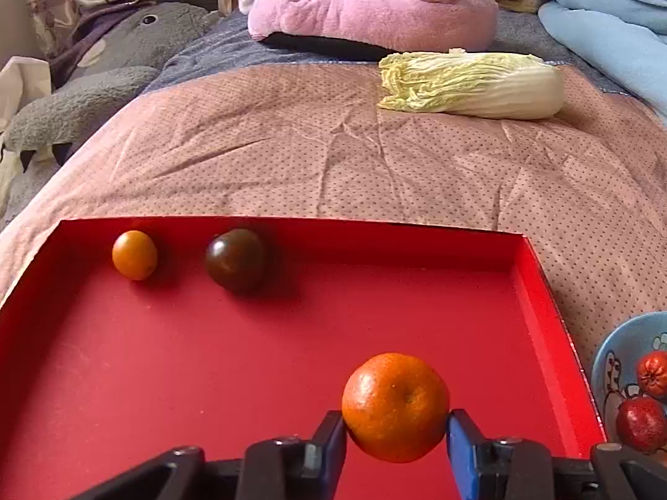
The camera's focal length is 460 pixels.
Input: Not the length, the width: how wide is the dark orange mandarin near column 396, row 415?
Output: Approximately 34 mm.
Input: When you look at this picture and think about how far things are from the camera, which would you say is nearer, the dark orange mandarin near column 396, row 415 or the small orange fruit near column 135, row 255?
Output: The dark orange mandarin.
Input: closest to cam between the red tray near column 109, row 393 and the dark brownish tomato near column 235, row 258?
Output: The red tray.
